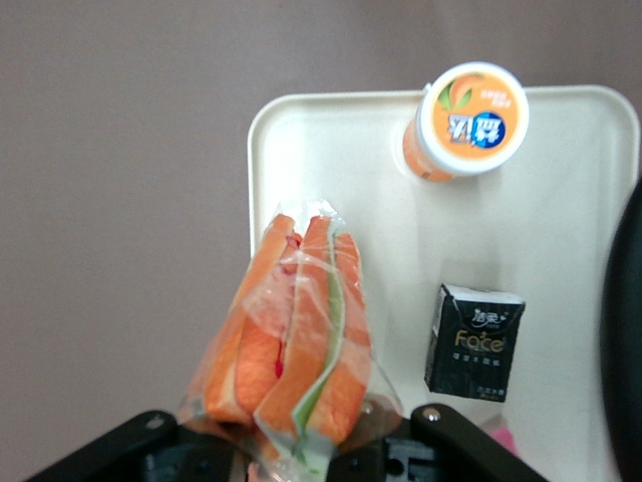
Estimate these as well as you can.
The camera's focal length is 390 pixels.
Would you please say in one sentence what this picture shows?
A gripper is at a wrapped sandwich at the edge of a white tray, which also holds an orange-labelled tub and a small black packet marked "Face".
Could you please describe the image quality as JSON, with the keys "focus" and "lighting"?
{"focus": "slightly soft", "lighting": "dim and even"}
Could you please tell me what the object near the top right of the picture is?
It is a small plastic tub with a white-rimmed lid and an orange label.
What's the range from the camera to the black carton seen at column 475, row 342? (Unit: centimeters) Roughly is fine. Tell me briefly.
Approximately 25 centimeters.
